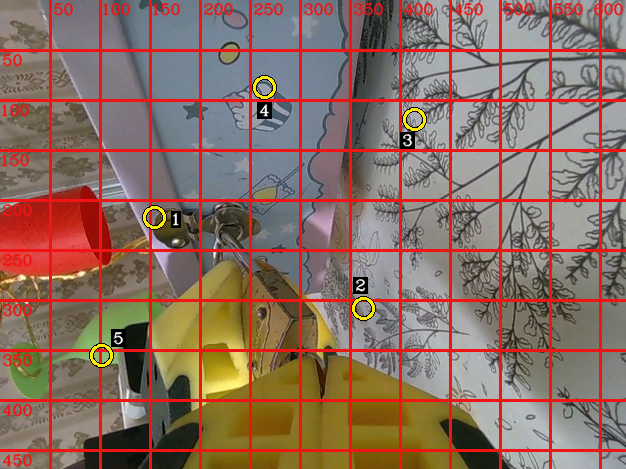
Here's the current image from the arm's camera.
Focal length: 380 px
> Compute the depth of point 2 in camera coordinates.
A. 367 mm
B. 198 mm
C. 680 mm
B
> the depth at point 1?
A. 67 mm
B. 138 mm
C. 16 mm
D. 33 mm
B
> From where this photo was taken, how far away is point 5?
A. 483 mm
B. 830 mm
A
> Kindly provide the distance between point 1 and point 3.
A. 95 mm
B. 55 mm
A
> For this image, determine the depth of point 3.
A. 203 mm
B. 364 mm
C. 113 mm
C
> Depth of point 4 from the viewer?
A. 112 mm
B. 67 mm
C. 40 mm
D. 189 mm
A
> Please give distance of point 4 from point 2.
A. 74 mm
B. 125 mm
B
